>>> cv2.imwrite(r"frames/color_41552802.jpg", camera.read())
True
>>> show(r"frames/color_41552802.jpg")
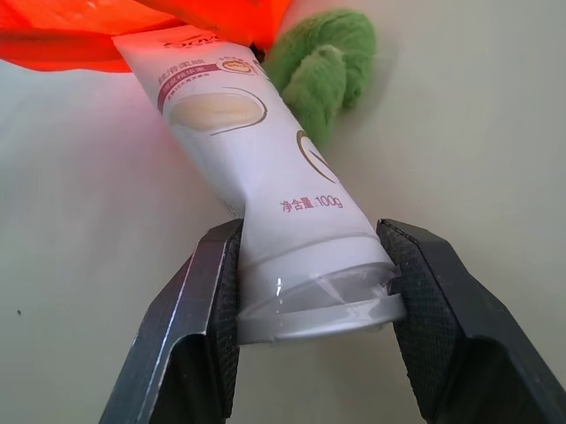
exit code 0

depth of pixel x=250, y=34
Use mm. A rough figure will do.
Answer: Approx. 135 mm.
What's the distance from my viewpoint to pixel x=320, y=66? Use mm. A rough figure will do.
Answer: Approx. 135 mm.
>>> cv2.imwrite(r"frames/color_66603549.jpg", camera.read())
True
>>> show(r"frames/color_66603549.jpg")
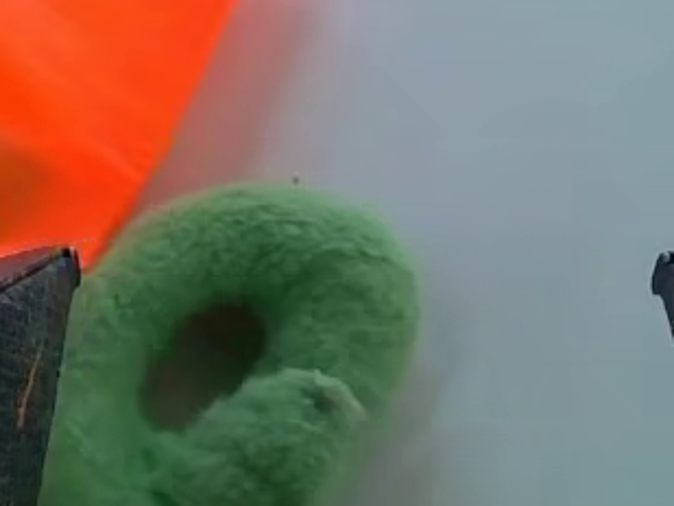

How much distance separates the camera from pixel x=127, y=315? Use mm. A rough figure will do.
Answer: Approx. 131 mm.
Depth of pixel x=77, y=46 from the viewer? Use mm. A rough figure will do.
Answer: Approx. 155 mm.
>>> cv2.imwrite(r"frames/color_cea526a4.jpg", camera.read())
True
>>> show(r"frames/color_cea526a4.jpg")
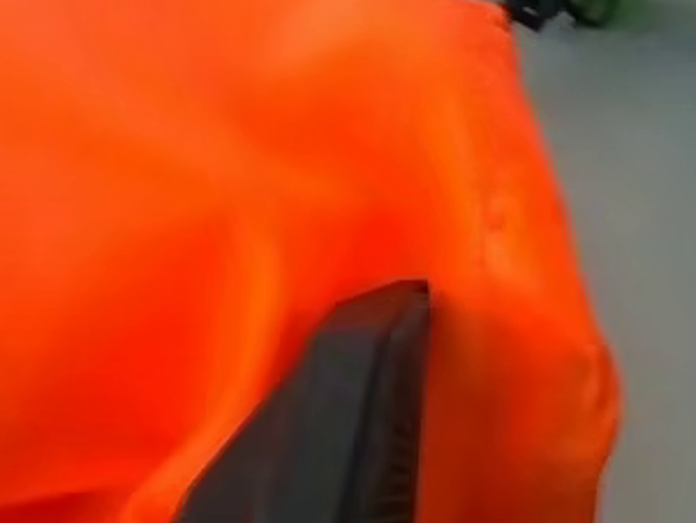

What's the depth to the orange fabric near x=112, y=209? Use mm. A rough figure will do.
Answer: Approx. 103 mm.
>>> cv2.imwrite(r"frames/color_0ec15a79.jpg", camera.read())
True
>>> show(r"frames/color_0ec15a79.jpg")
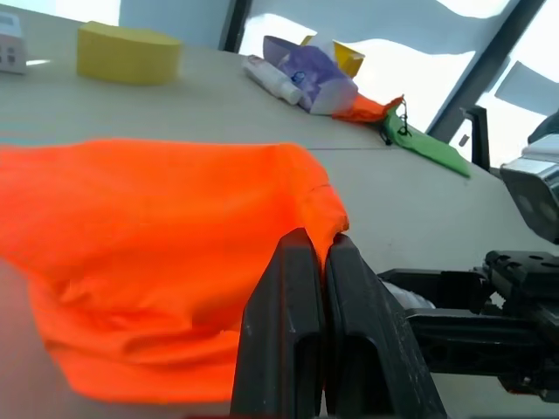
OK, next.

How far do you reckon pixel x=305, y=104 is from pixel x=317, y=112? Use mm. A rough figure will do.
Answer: Approx. 25 mm.
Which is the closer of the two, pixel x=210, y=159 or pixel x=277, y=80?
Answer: Pixel x=210, y=159.
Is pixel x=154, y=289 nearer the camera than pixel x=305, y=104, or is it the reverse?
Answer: Pixel x=154, y=289.
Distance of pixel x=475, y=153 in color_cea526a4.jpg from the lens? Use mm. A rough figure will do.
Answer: Approx. 113 mm.
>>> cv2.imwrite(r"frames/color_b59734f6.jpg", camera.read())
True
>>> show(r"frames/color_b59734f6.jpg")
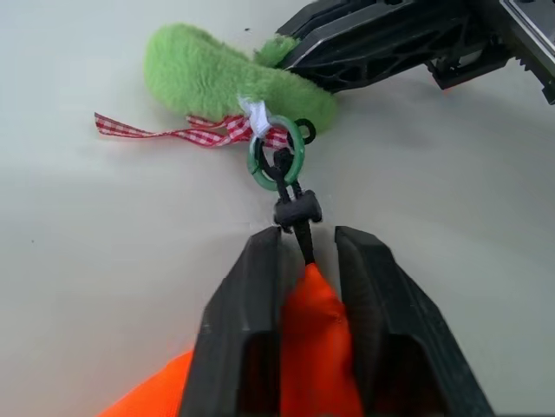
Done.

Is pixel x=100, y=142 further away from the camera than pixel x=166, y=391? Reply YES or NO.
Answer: YES.
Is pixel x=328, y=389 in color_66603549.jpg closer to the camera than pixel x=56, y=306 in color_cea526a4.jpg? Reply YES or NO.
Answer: NO.
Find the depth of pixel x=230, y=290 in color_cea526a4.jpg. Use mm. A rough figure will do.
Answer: Approx. 112 mm.
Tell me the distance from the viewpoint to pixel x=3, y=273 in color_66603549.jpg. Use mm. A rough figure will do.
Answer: Approx. 88 mm.
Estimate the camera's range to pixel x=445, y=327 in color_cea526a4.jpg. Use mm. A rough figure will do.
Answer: Approx. 101 mm.
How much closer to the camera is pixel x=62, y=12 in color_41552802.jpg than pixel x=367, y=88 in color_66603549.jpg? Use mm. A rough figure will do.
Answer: 46 mm.
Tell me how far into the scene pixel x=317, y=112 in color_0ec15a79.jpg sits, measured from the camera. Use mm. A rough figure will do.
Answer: Approx. 556 mm.
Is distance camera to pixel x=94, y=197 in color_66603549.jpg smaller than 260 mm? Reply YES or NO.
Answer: YES.
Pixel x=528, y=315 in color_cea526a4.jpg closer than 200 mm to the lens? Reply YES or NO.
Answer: YES.
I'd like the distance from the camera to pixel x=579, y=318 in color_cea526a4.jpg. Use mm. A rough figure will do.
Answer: Approx. 99 mm.
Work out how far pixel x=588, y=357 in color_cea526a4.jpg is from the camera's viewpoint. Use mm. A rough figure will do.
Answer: Approx. 97 mm.
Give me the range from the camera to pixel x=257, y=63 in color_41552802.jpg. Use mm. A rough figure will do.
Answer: Approx. 128 mm.
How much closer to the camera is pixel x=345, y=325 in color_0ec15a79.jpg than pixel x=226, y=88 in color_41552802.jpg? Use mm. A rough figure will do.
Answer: 49 mm.
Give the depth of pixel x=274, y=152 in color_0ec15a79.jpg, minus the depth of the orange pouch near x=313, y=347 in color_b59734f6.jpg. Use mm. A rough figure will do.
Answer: 46 mm.
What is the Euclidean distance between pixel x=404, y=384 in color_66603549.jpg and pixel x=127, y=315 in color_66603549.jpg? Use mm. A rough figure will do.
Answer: Approx. 45 mm.
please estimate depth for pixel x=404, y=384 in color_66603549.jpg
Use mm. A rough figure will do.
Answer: Approx. 140 mm.
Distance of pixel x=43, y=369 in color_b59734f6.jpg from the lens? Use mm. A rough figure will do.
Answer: Approx. 77 mm.
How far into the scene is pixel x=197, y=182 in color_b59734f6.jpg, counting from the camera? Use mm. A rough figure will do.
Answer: Approx. 108 mm.
